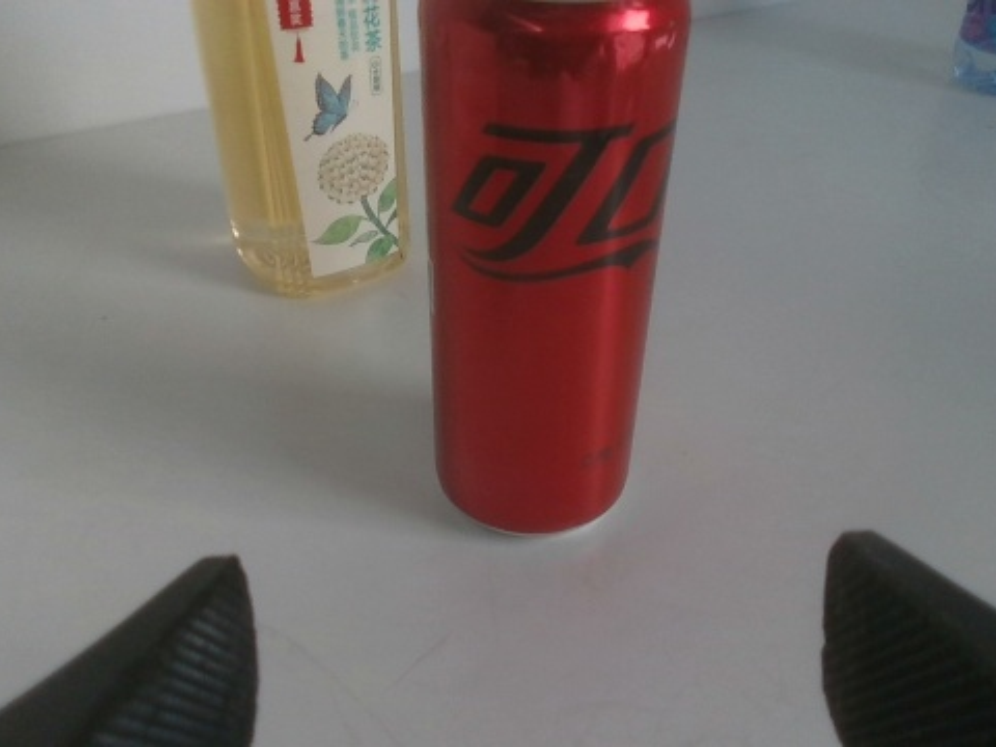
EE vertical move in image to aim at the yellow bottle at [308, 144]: up
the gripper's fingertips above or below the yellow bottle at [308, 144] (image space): below
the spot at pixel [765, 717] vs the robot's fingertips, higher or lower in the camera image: lower
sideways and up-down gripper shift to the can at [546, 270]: right 0.4 cm; up 2.0 cm
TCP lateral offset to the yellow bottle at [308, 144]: left 7.2 cm
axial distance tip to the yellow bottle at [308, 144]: 22.3 cm
